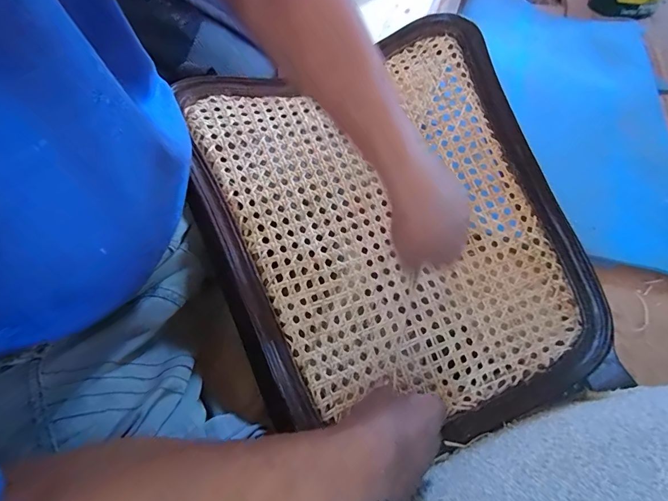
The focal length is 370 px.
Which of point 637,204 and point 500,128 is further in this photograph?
point 637,204

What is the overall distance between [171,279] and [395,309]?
230mm

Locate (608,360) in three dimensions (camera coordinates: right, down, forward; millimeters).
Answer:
(287, 114, 381)

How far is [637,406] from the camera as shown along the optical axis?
1.031 feet

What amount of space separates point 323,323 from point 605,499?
25.0cm

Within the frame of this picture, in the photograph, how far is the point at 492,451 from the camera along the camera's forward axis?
0.340 metres

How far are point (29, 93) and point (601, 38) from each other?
5.744ft

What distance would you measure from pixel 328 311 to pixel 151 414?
0.575 feet

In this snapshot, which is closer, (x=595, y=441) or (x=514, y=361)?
(x=595, y=441)

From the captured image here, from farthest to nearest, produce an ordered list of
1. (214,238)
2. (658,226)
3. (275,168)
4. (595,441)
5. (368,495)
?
(658,226), (275,168), (214,238), (595,441), (368,495)

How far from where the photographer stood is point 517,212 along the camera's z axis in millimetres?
418

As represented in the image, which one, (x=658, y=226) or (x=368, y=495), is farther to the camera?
(x=658, y=226)

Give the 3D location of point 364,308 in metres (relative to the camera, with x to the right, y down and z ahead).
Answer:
(0.033, 0.061, 0.399)

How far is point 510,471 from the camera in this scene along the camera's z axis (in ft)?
0.969

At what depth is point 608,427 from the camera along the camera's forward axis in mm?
297

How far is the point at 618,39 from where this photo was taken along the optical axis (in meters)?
1.275

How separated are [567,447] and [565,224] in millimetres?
228

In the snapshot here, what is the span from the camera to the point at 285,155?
428 millimetres

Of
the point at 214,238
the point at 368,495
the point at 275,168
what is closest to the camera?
the point at 368,495

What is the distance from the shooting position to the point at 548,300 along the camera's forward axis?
1.321 ft

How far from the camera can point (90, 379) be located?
293 mm

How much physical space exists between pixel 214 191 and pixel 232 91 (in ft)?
0.452

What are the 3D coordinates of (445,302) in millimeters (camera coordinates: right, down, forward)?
(124, 57, 411)
